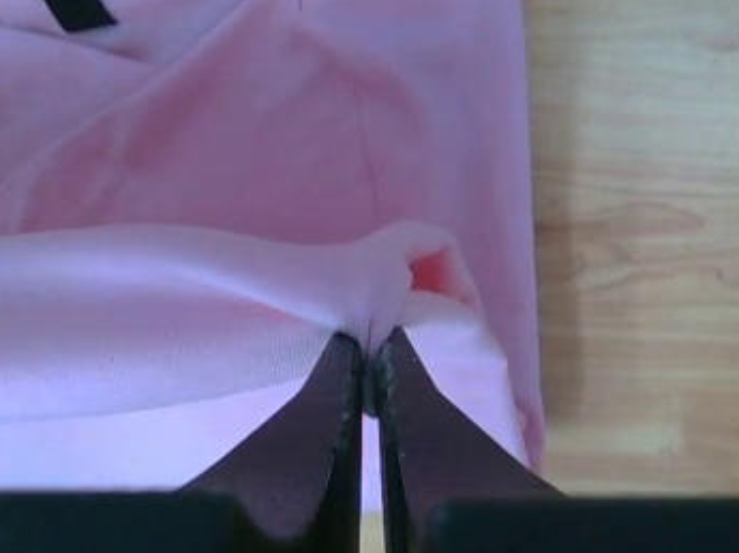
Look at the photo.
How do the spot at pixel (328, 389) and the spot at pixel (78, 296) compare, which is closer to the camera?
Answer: the spot at pixel (328, 389)
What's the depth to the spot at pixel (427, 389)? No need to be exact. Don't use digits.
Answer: eleven centimetres
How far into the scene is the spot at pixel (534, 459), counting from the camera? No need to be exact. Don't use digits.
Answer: thirty centimetres
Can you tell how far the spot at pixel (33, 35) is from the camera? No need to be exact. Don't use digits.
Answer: twenty-six centimetres
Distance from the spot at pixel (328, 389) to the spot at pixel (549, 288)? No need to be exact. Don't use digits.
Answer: seventeen centimetres
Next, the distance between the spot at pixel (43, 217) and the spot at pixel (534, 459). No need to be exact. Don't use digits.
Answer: nineteen centimetres
